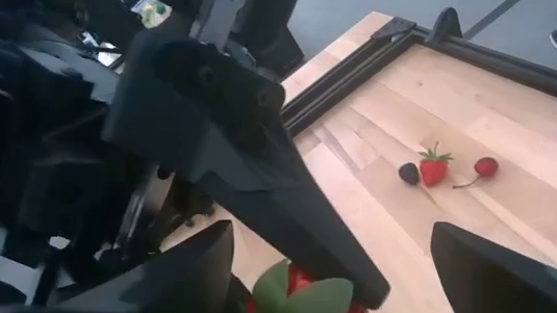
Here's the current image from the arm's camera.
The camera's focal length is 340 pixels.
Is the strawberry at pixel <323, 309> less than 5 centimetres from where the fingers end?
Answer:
yep
